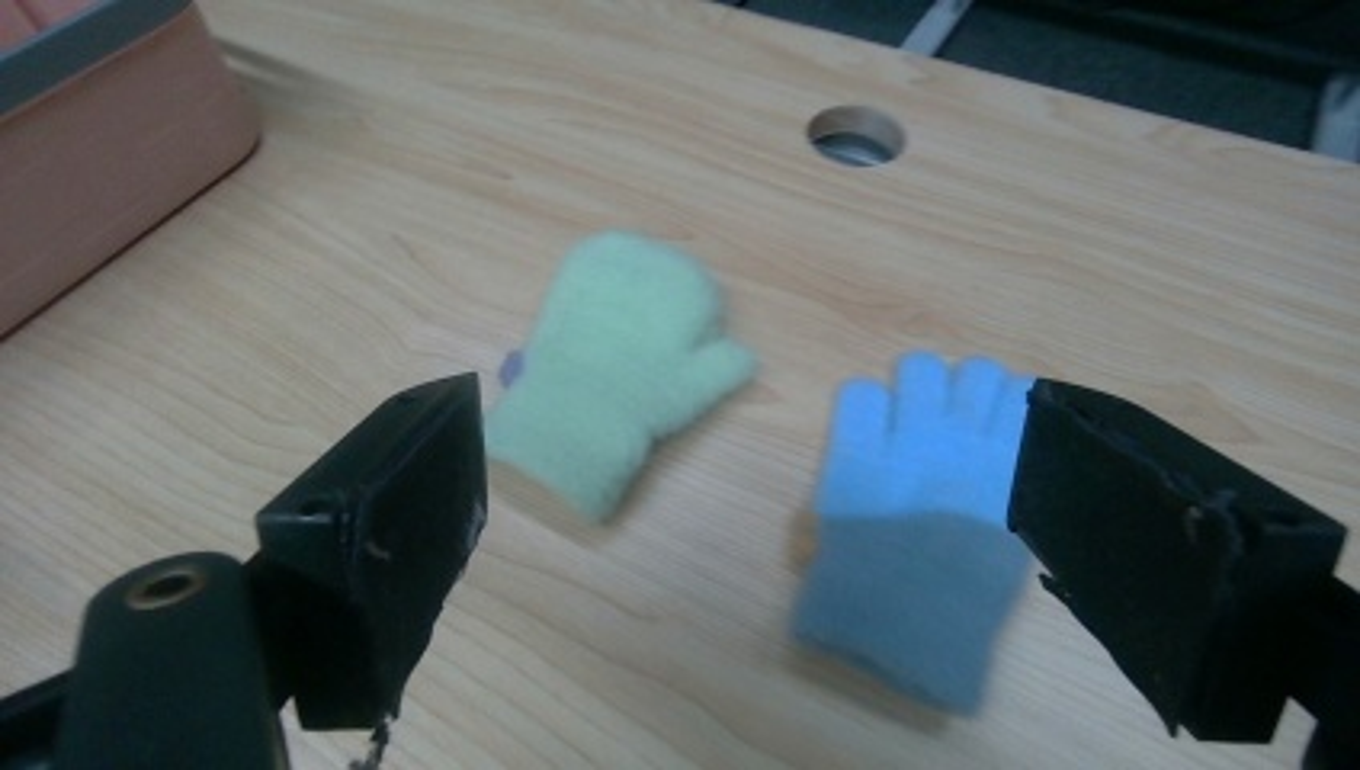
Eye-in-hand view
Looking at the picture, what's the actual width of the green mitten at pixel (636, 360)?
Around 7.0 centimetres, I'd say.
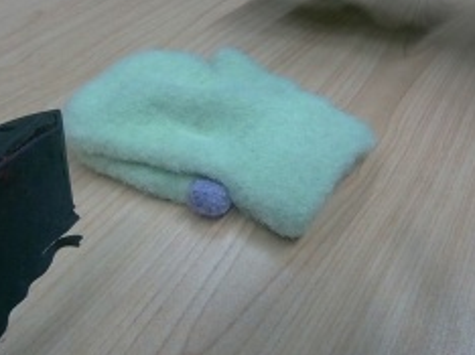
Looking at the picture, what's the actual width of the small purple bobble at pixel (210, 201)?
Around 1.5 centimetres, I'd say.
